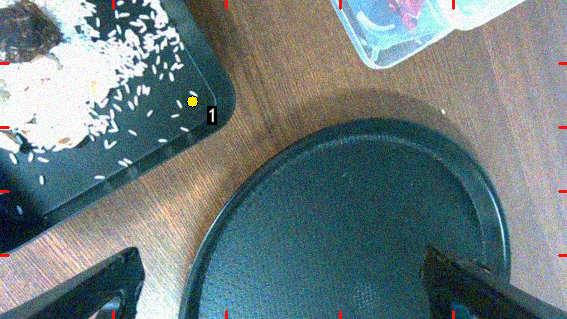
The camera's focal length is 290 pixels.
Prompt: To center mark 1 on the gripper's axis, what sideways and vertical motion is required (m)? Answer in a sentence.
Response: Adjust 0.073 metres to the left and 0.014 metres up.

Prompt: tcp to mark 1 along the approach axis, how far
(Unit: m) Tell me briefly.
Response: 0.153 metres in the pointing direction.

